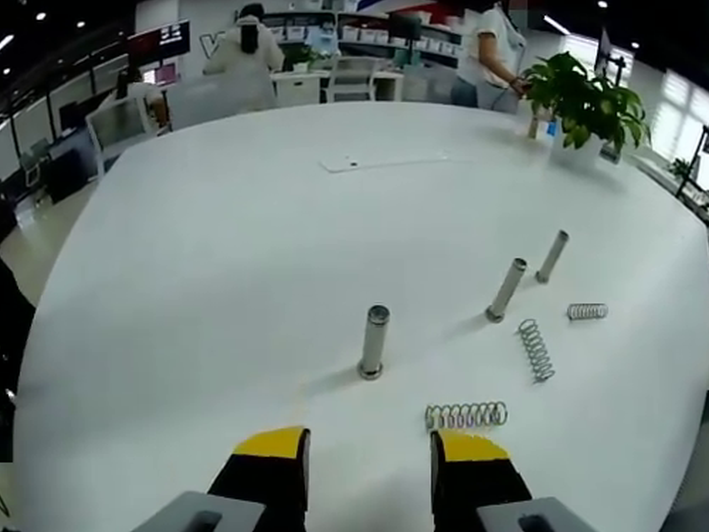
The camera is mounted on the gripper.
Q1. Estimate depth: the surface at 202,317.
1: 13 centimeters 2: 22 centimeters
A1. 2

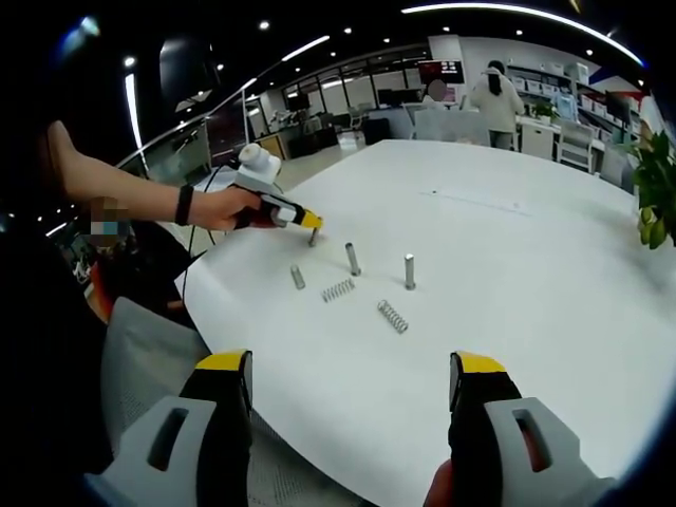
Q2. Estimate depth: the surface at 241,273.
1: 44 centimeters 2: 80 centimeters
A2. 1

